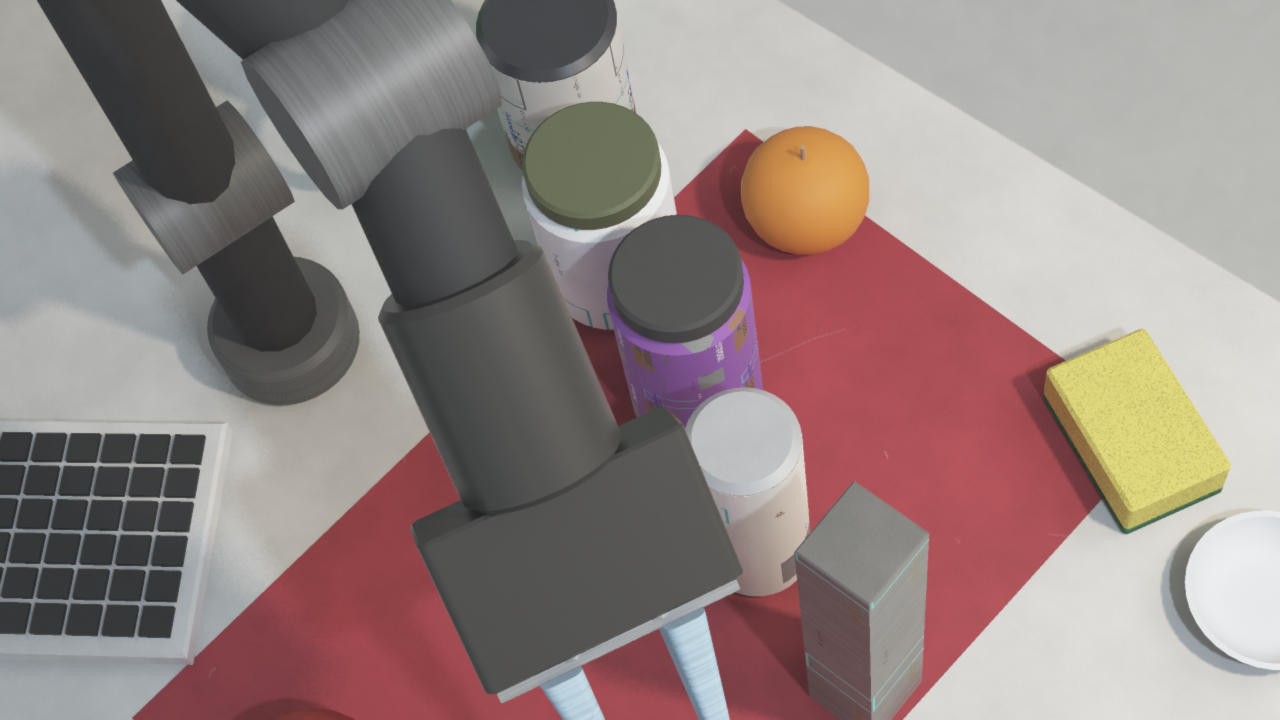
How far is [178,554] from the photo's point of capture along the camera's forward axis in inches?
40.63

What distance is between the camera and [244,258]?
0.98 m

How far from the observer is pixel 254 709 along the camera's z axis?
100.7 cm

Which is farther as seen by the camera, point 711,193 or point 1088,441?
point 711,193

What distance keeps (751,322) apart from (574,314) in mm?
138

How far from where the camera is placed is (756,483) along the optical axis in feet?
2.92

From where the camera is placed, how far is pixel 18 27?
1.22m

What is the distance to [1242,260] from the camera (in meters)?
2.05

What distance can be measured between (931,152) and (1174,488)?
24.4 centimetres

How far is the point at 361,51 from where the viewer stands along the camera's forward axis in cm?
63.5

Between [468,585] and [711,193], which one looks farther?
[711,193]

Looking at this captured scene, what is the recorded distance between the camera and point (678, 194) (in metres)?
1.12

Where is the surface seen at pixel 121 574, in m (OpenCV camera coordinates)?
(-0.263, 0.109, 1.030)

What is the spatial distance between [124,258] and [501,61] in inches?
10.20

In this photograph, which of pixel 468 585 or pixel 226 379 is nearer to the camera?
pixel 468 585

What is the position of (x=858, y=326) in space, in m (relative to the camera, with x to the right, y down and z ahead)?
(0.115, -0.018, 1.069)

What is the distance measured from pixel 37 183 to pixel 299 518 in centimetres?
27.6
